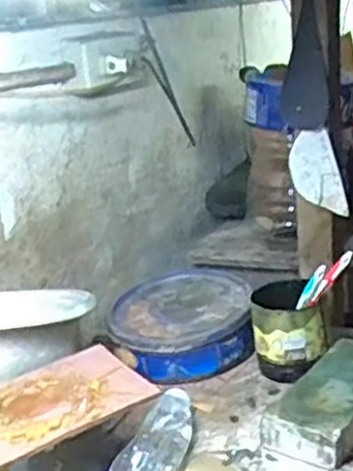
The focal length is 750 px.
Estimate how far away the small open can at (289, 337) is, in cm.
89.6
